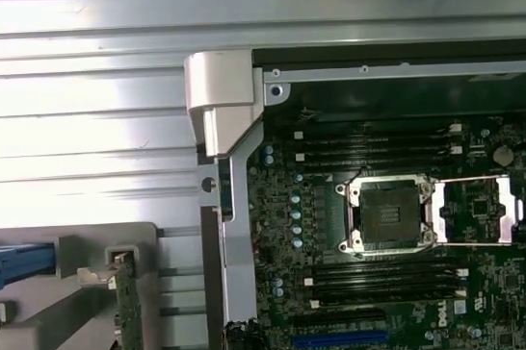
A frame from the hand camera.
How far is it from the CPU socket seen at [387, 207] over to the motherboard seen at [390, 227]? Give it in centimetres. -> about 2.0cm
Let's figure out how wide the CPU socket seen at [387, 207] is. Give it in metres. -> about 0.082m
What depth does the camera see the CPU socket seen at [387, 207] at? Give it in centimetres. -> about 36.3cm
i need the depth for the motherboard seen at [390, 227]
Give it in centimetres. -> about 36.4cm
